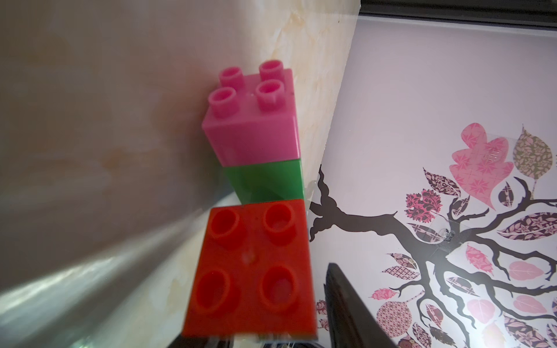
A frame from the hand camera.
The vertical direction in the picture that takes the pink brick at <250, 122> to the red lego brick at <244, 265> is down.
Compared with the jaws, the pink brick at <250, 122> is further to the left in the image.
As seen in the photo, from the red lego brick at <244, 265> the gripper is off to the right.
